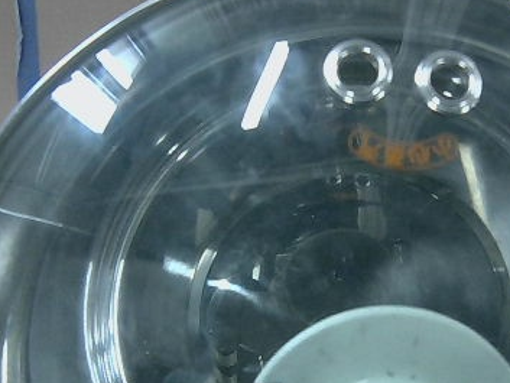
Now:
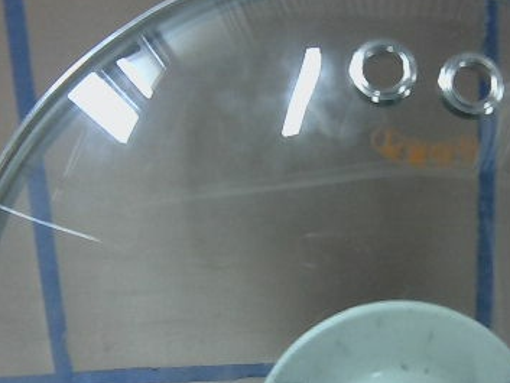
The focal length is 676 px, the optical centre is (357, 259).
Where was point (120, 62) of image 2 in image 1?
moved
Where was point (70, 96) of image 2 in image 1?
moved
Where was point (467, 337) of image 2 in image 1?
moved
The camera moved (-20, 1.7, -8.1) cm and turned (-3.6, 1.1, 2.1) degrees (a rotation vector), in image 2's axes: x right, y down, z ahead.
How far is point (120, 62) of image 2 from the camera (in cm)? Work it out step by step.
Match in image 1: it moved, so can't triangulate
Depth ≈ 19.1 cm
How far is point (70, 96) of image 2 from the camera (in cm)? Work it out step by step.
Match in image 1: it moved, so can't triangulate
Depth ≈ 18.2 cm
